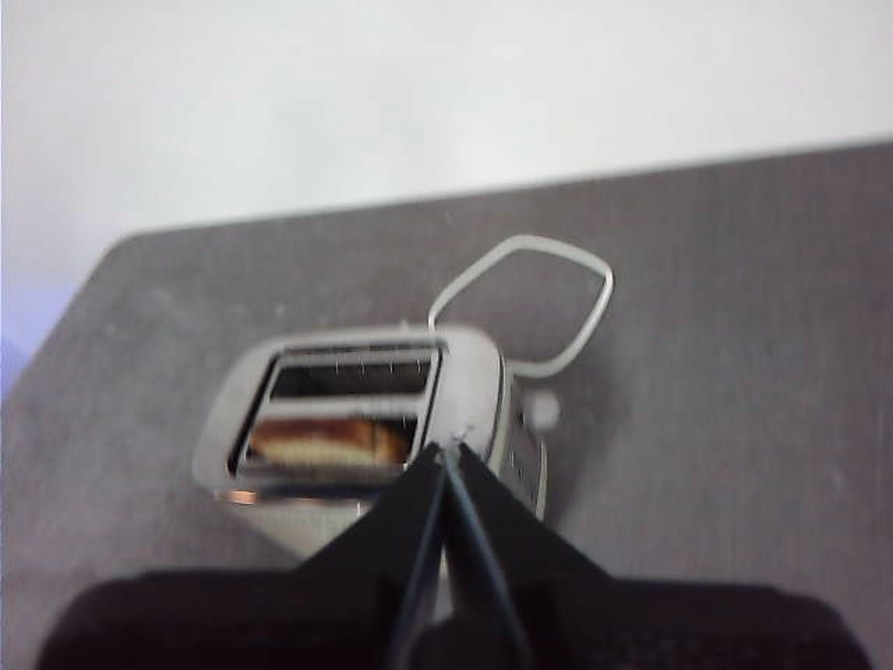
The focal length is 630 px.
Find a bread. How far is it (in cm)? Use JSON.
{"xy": [293, 443], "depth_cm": 47.6}
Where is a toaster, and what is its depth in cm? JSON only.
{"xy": [321, 418], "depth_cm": 48.0}
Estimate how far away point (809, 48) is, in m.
0.633
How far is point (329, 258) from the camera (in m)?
0.902
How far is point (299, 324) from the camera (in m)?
0.837
